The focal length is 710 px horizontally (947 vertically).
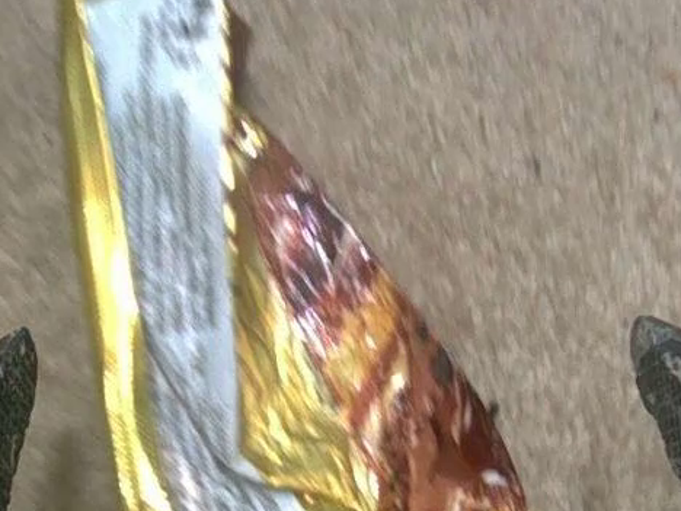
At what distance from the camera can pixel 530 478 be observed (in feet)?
0.396

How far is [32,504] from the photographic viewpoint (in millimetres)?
108

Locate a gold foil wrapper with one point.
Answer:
(297, 431)

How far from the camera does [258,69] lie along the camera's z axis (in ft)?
0.447

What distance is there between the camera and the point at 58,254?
121 mm
